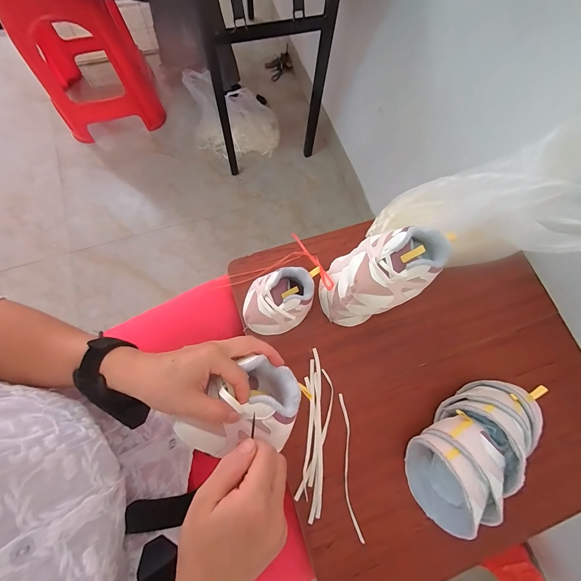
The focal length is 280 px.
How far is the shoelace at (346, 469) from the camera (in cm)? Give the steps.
Opposite edges: (340, 393), (359, 541)
Physical span ≈ 23.7 cm
Span in pixels = sqrt((359 - 340)^2 + (541 - 393)^2) = 149 px
Depth = focal length * physical span / span in pixels = 280 * 23.7 / 149 = 44.5 cm
